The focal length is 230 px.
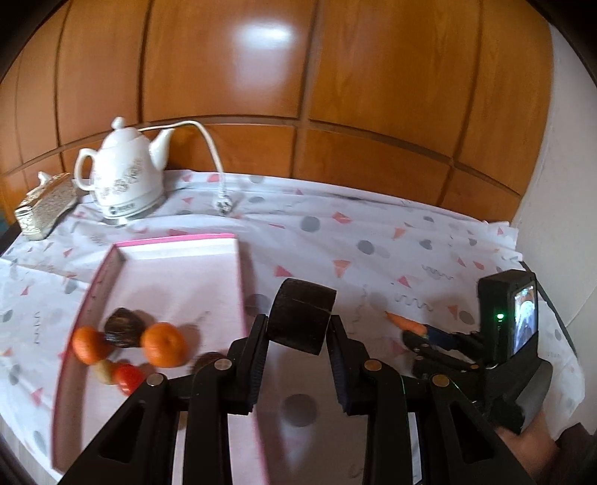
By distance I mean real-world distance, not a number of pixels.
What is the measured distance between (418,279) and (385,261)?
6.2 centimetres

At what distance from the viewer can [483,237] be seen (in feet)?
1.548

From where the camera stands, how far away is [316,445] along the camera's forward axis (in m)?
0.138

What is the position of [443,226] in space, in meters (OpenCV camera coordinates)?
(0.358, -0.082, 0.469)

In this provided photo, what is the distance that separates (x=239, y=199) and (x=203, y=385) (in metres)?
0.413

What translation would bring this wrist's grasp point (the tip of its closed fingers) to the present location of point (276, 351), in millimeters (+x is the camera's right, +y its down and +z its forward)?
(-18, 52, 74)

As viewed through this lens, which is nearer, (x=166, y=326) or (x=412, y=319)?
(x=166, y=326)

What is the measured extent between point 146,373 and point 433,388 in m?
0.215

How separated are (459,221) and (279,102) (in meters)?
0.535

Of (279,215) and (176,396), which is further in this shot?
(279,215)

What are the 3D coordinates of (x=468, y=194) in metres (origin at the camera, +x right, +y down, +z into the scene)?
(0.479, -0.181, 0.484)

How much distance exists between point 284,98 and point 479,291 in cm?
45.0

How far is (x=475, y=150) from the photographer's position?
401 millimetres

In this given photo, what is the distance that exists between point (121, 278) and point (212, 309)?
0.144 m

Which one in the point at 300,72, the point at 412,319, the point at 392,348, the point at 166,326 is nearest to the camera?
the point at 166,326

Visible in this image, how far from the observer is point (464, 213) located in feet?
1.704

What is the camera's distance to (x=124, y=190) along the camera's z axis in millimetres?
303

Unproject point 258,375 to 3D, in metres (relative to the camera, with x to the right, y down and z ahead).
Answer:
(-0.015, 0.046, 0.081)

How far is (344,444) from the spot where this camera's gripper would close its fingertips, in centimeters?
12.3

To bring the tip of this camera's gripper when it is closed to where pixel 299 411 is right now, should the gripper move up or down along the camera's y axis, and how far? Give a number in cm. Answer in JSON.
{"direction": "down", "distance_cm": 9.1}

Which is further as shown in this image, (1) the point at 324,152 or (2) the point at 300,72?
(1) the point at 324,152

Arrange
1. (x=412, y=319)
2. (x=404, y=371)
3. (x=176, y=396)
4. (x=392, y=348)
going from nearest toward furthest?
(x=176, y=396) < (x=404, y=371) < (x=392, y=348) < (x=412, y=319)

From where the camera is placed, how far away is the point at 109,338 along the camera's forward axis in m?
0.148

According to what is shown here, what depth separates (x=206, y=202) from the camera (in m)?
0.406

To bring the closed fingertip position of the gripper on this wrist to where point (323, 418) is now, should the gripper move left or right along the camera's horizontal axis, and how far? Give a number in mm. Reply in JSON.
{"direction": "right", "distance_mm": 23}

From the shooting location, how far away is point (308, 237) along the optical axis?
0.352m

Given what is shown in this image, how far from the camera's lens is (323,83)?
0.349 meters
